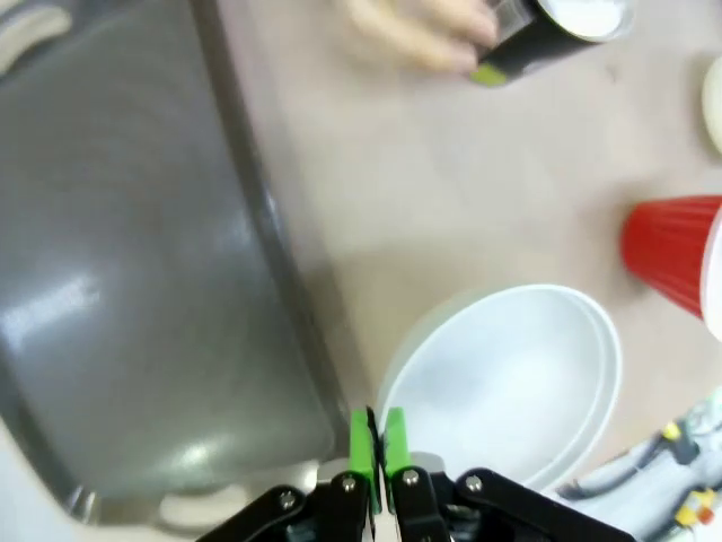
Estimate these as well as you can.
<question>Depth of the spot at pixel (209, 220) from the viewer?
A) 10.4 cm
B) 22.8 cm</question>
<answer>B</answer>
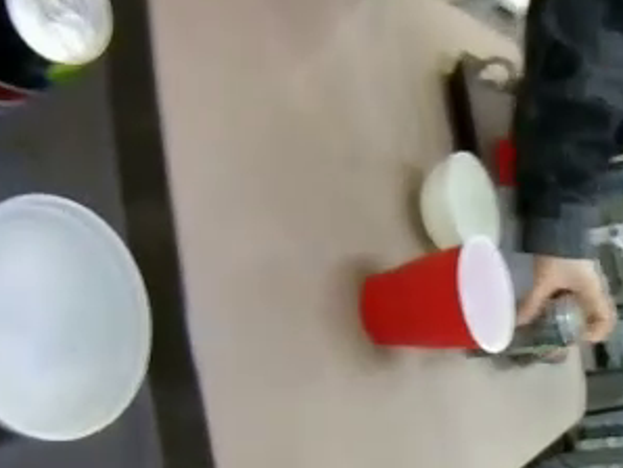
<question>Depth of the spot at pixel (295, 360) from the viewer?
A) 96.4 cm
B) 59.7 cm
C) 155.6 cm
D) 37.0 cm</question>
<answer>B</answer>
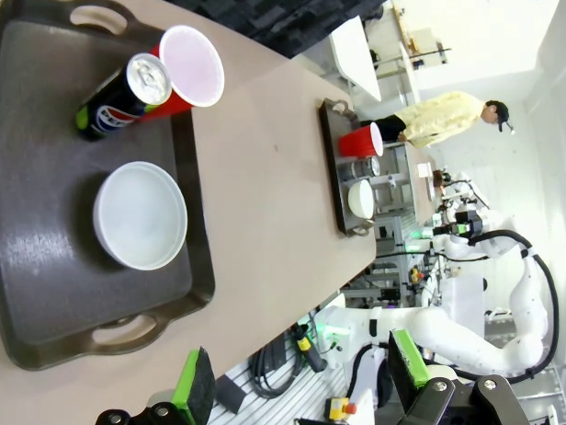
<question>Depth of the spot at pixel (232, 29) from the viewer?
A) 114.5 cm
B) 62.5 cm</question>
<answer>B</answer>
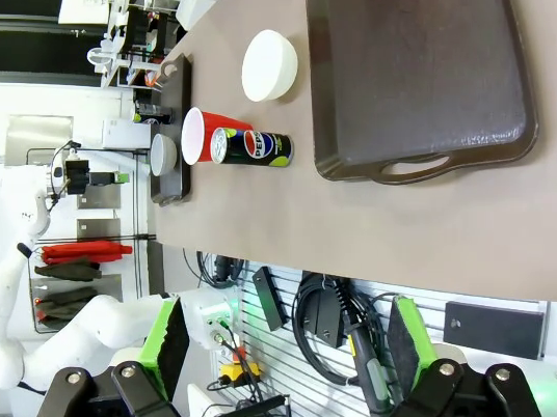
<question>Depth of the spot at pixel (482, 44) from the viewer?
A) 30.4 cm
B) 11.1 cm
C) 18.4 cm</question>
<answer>A</answer>
